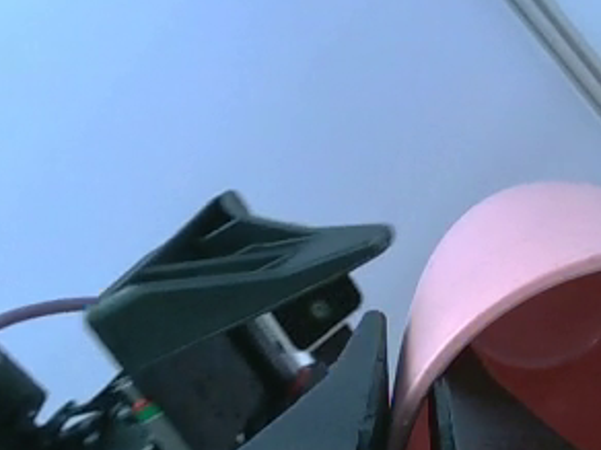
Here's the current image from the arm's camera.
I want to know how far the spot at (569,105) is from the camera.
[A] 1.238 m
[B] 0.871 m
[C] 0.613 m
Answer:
B
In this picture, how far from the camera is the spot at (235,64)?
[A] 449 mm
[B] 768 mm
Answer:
B
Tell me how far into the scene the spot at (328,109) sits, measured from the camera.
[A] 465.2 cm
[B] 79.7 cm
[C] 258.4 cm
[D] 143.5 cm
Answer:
B
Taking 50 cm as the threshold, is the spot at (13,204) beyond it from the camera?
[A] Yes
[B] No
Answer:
A
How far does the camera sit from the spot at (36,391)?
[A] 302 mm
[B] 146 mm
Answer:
A
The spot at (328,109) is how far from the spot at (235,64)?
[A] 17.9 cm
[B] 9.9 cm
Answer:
B
